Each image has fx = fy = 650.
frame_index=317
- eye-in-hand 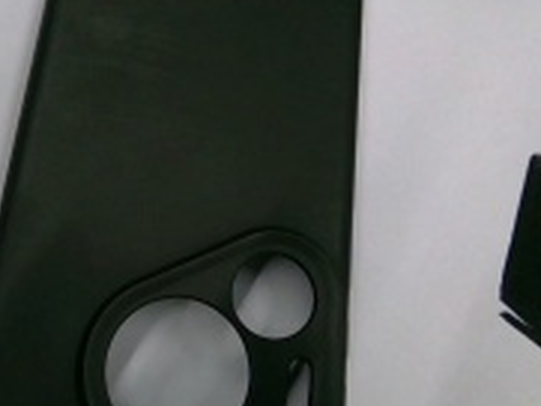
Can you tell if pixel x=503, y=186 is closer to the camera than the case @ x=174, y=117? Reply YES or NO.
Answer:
NO
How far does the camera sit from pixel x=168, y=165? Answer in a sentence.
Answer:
It's roughly 0.141 m from the lens.
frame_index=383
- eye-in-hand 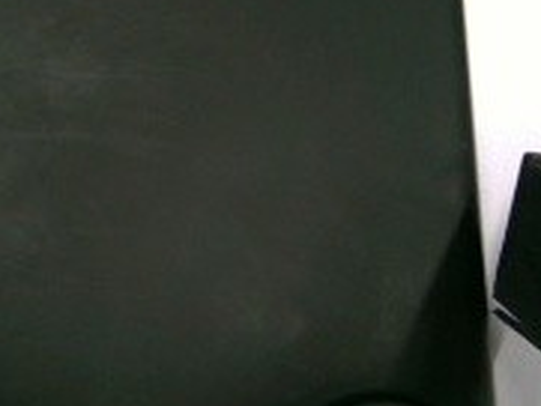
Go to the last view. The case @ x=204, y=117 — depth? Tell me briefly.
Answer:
Looks like 0.094 m.
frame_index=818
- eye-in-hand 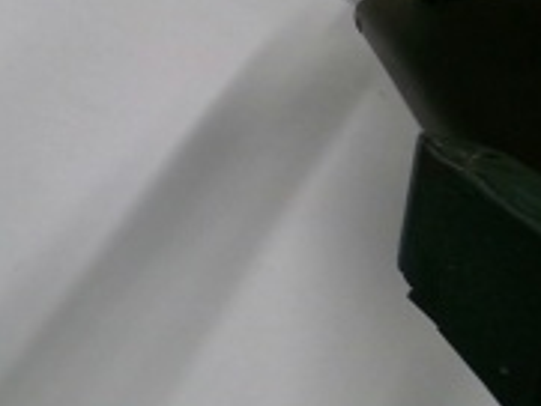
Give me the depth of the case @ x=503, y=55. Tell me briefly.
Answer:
0.207 m or so.
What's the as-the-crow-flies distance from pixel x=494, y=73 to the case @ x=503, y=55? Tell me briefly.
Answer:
About 0.012 m apart.
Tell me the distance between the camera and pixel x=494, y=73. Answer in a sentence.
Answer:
That's 0.199 m.
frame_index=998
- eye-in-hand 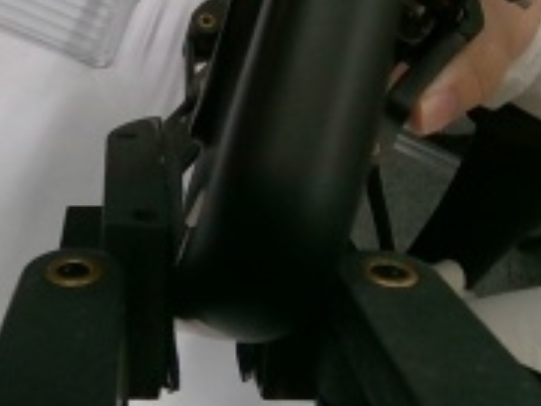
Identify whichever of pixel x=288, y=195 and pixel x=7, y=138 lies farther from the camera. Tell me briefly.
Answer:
Pixel x=7, y=138, by depth.
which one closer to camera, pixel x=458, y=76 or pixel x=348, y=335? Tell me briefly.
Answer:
Should be pixel x=348, y=335.
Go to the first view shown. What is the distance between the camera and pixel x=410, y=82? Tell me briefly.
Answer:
Roughly 0.175 m.
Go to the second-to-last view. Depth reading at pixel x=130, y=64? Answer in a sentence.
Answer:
That's 0.289 m.
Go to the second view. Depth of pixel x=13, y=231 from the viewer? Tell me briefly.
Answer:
Maybe 0.084 m.
